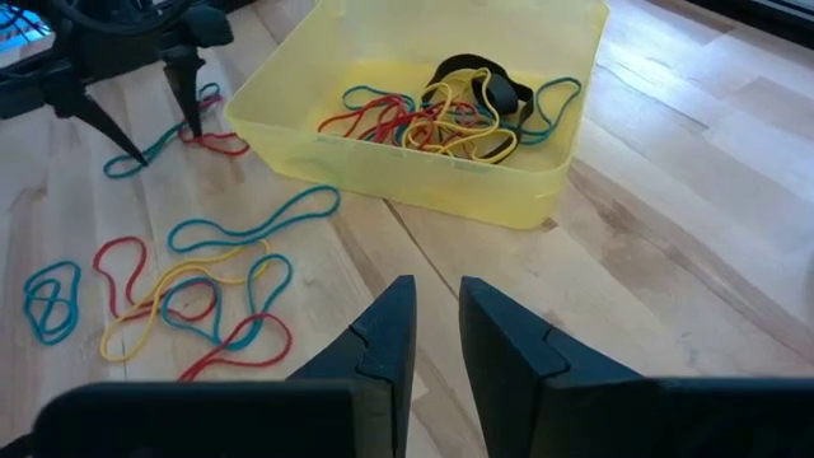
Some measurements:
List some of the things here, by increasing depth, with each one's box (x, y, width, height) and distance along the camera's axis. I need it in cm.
red rubber band: [178, 313, 116, 69], 26.7 cm
blue rubber band: [160, 253, 134, 98], 27.5 cm
blue rubber band: [23, 261, 58, 85], 30.1 cm
yellow rubber band: [402, 67, 116, 96], 31.2 cm
yellow rubber band: [99, 240, 172, 123], 31.6 cm
blue rubber band: [167, 184, 174, 69], 32.2 cm
black strap: [422, 53, 112, 106], 33.1 cm
yellow plastic bin: [225, 0, 383, 229], 41.7 cm

